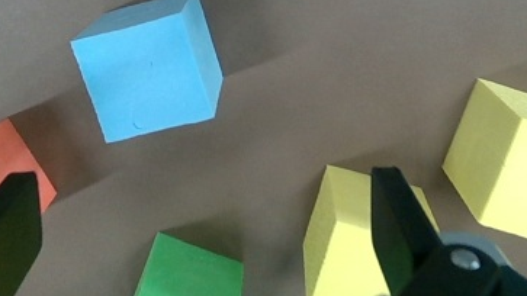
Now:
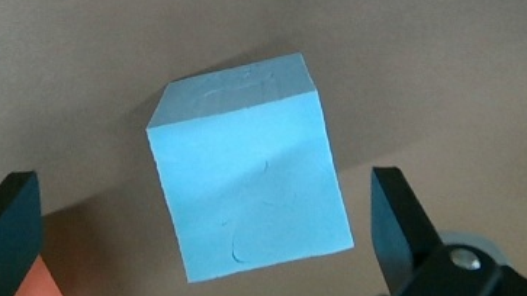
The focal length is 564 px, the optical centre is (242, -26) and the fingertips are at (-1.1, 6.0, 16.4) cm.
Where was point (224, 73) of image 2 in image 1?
[139, 5]
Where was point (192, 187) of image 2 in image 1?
[103, 80]
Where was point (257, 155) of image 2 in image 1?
[145, 58]
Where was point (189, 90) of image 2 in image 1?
[111, 17]
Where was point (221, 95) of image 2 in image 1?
[127, 18]
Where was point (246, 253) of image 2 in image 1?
[142, 122]
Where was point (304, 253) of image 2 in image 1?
[180, 122]
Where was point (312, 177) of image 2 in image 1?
[184, 72]
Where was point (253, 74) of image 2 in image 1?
[155, 4]
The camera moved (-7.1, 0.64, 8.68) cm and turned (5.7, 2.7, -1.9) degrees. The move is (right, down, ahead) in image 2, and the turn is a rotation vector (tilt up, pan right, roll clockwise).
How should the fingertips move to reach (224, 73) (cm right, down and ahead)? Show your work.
Match in image 1: (139, 5)
Lens distortion: small
Without the rotation = (139, 5) rotated by (-5.7, -2.7, 1.9) degrees = (108, 58)
Parallax in x = 108 − 224 = -116 px
Pixels from centre = 108 − 242 = -134 px
Depth = (focal length × move right − pixels from centre × move ahead) ÷ parallax = (564 × (-7.1) − (-134) × 8.68) ÷ (-116) = (-4004.4 − (-1163.12)) ÷ (-116) = -2841.28 ÷ (-116) = 24.5 cm
Right of the camera = (x − centre x) × depth ÷ focal length = (224 − 242) × 24.5 ÷ 564 = -0.8 cm
Down from the camera = (y − centre y) × depth ÷ focal length = (73 − (-26)) × 24.5 ÷ 564 = 4.3 cm
From the fingertips = (right, down, depth) − fingertips = (-0.8, 4.3, 24.5) − (-1.1, 6.0, 16.4) = (0.3, -1.7, 8.1) cm
Between the fingers? no
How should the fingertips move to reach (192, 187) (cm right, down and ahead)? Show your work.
Match in image 1: (103, 80)
Lens distortion: small
Without the rotation = (103, 80) rotated by (-5.7, -2.7, 1.9) degrees = (66, 136)
Parallax in x = 66 − 192 = -126 px
Pixels from centre = 66 − 242 = -176 px
Depth = (focal length × move right − pixels from centre × move ahead) ÷ parallax = (564 × (-7.1) − (-176) × 8.68) ÷ (-126) = (-4004.4 − (-1527.68)) ÷ (-126) = -2476.72 ÷ (-126) = 19.7 cm
Right of the camera = (x − centre x) × depth ÷ focal length = (192 − 242) × 19.7 ÷ 564 = -1.7 cm
Down from the camera = (y − centre y) × depth ÷ focal length = (187 − (-26)) × 19.7 ÷ 564 = 7.4 cm
From the fingertips = (right, down, depth) − fingertips = (-1.7, 7.4, 19.7) − (-1.1, 6.0, 16.4) = (-0.6, 1.4, 3.3) cm
Between the fingers? no
